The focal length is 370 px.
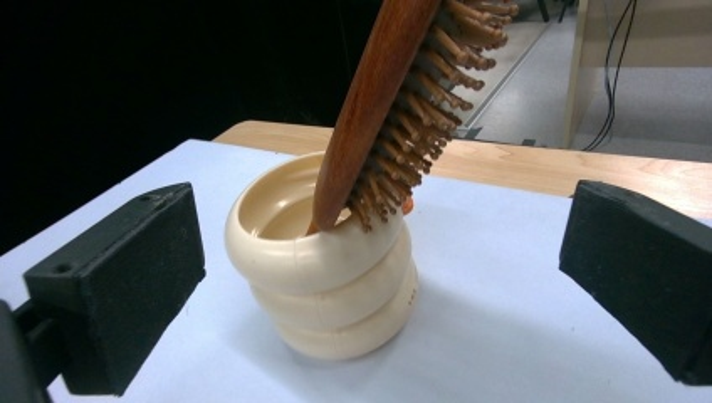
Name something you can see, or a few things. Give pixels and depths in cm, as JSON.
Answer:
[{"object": "cream ribbed holder", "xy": [328, 269], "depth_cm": 17.6}]

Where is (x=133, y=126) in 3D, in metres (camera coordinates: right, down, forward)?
(-0.666, -0.223, 1.088)

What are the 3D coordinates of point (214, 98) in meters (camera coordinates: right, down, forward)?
(-0.495, -0.361, 1.276)

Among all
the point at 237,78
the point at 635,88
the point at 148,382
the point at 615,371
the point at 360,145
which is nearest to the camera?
the point at 360,145

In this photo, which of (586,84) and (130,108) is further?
(586,84)

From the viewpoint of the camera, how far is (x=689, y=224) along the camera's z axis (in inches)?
2.71

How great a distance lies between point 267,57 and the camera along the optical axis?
135.1 centimetres

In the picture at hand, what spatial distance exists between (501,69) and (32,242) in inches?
94.77

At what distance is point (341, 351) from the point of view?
21.6 centimetres

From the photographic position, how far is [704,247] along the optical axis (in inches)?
2.43

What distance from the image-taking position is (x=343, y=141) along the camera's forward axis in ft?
0.435

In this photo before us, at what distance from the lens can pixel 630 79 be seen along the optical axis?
166.6 centimetres

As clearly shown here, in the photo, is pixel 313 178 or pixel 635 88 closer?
pixel 313 178

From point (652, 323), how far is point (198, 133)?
1351 mm

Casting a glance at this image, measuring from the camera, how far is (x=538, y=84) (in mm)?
1989

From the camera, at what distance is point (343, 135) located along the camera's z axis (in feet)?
0.432

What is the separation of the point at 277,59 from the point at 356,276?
4.342 ft

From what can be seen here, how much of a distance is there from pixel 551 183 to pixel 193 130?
46.62 inches
